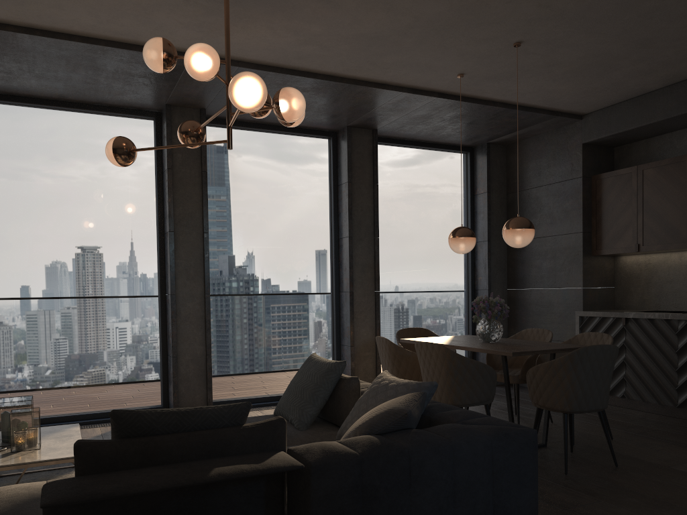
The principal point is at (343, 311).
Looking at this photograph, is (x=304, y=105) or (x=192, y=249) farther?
(x=192, y=249)

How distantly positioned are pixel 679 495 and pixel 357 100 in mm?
4176

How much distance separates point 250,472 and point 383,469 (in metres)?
0.52

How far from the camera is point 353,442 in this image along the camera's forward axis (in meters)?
2.37

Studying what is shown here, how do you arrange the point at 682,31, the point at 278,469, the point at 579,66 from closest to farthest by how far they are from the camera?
the point at 278,469 → the point at 682,31 → the point at 579,66

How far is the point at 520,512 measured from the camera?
8.37 feet

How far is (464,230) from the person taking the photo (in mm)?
5064

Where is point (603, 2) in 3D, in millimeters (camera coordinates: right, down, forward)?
(1692, -2015, 3856)

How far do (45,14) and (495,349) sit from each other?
3782 millimetres

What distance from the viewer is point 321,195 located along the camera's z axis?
6646 mm

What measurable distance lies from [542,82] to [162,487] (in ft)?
16.2

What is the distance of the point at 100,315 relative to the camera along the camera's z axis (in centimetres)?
568

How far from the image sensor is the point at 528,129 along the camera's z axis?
6.69 m

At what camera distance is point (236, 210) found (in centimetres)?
623

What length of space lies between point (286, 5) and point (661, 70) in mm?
3344

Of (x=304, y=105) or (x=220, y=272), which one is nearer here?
(x=304, y=105)

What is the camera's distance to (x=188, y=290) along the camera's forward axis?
576 cm

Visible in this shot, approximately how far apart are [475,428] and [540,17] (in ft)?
9.93

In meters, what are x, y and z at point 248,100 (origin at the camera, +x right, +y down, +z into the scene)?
(-0.46, -1.01, 2.84)

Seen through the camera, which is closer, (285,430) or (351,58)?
(285,430)

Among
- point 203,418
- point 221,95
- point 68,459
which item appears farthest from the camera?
point 221,95

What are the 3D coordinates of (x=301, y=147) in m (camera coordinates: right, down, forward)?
(-0.46, -1.81, 6.53)

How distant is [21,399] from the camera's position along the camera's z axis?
3.70 m
